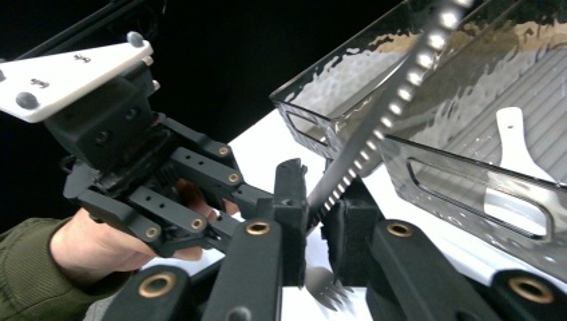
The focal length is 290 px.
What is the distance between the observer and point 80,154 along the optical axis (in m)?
0.146

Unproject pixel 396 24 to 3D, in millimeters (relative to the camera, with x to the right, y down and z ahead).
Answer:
(170, -204, 433)

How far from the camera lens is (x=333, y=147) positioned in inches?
11.88

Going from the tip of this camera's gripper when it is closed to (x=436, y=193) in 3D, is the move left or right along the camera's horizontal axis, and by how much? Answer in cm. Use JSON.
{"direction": "right", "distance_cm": 10.0}

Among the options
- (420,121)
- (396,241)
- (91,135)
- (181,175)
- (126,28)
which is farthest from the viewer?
(126,28)

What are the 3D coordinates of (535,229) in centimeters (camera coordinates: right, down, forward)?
(15.1, 4.1, 17.2)

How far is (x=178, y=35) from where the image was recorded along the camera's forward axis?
1016 millimetres

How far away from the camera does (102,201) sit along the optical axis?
0.494 ft

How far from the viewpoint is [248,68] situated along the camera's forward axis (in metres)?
1.179

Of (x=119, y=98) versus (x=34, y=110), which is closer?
(x=34, y=110)

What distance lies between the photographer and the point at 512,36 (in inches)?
10.67

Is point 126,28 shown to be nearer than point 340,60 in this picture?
No

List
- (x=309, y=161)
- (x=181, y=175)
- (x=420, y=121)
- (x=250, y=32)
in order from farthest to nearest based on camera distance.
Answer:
(x=250, y=32) > (x=309, y=161) > (x=420, y=121) > (x=181, y=175)

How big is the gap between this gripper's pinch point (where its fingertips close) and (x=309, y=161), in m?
0.257

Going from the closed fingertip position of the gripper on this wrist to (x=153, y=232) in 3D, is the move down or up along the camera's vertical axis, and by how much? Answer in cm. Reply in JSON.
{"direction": "down", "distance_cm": 2.9}

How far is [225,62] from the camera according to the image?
1.129 meters

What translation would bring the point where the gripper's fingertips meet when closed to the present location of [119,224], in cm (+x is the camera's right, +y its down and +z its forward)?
(-9.3, 2.6, 3.7)

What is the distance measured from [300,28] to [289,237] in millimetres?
1277

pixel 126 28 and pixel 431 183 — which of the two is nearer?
pixel 431 183

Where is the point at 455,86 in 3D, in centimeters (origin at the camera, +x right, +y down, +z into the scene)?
(15.2, -6.6, 25.5)

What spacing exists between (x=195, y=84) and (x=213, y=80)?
6.9 cm

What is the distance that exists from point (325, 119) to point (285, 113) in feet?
0.337

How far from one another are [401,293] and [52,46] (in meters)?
1.069

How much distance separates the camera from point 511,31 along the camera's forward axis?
26.7 centimetres

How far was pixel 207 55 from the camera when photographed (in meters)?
1.089

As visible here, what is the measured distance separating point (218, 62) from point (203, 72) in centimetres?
7.0

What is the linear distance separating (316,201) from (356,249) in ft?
0.056
